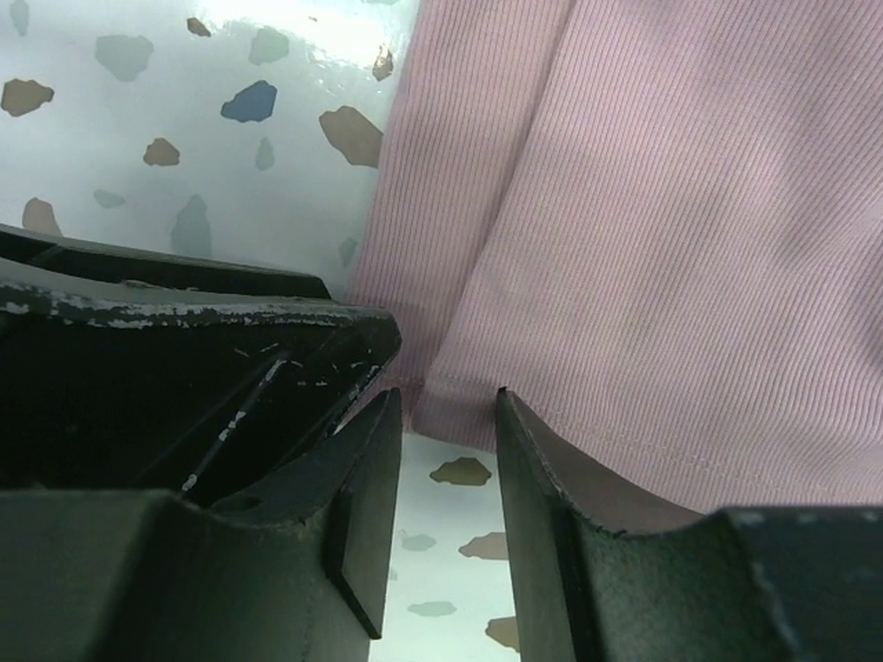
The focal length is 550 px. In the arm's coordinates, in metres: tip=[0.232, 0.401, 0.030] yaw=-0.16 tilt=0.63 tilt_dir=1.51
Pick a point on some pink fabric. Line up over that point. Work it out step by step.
Pink fabric: at (629, 235)
Going straight down, the gripper lands at: (449, 394)
Error right in the picture ≈ 0.048 m
Error up in the picture ≈ 0.046 m
Picture right, in the arm's axes = (cos(yaw), sin(yaw)) = (cos(-0.16), sin(-0.16)) = (0.987, -0.159)
Picture up, in the arm's axes = (-sin(yaw), cos(yaw)) = (0.159, 0.987)
Move = error right × picture right + error up × picture up = 0.048 × (0.987, -0.159) + 0.046 × (0.159, 0.987) = (0.055, 0.038) m
Target = tip + move = (0.232, 0.401) + (0.055, 0.038) = (0.287, 0.439) m
Length of the move = √(0.055² + 0.038²) = 0.067 m
Lined up before the move (within 0.02 m)? 0.067 ≥ 0.02, so no
